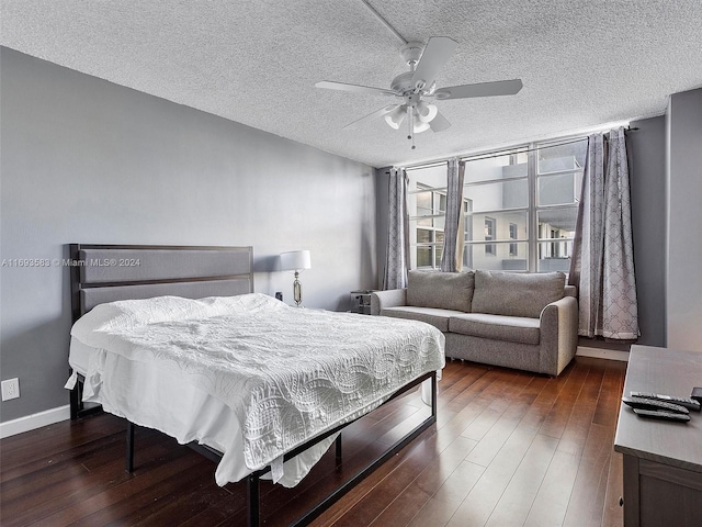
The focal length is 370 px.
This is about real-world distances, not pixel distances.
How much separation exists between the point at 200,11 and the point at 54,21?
0.88 meters

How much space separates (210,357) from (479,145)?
13.8 ft

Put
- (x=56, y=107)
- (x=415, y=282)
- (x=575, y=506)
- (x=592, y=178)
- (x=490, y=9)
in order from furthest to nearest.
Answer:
(x=415, y=282), (x=592, y=178), (x=56, y=107), (x=490, y=9), (x=575, y=506)

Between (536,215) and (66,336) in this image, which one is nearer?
(66,336)

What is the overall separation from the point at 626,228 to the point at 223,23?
13.4ft

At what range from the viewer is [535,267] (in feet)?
15.3

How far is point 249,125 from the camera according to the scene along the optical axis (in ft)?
12.9

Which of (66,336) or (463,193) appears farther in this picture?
(463,193)

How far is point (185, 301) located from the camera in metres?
2.91

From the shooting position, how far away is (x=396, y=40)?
2346 mm

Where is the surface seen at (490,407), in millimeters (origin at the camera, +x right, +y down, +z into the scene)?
(1061, 1094, 2805)

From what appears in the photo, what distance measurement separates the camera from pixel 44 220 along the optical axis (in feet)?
8.41

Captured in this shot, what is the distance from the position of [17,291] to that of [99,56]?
1.68 m

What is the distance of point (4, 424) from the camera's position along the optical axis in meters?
2.38

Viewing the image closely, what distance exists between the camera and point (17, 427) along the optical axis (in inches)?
95.6

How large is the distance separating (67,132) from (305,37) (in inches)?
73.4

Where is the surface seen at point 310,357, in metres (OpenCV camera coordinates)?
(-0.19, 0.45, 1.77)

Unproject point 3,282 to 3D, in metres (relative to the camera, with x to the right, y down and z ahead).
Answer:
(-2.26, 0.12, 2.40)

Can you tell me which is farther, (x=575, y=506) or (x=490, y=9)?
(x=490, y=9)

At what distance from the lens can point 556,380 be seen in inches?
133

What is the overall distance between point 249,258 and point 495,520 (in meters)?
3.12

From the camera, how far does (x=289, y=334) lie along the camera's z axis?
2.28 metres

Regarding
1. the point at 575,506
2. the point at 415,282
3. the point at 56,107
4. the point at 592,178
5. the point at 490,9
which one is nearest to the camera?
the point at 575,506
